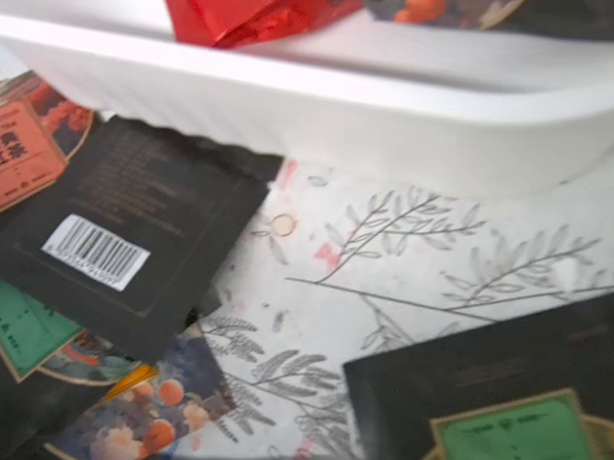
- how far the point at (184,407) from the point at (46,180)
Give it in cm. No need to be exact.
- 10 cm
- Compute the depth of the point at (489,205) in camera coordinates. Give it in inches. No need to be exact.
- 6 in
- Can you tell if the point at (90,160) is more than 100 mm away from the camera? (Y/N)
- Y
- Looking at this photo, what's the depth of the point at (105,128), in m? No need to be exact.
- 0.19 m
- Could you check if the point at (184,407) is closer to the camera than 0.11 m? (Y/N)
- N
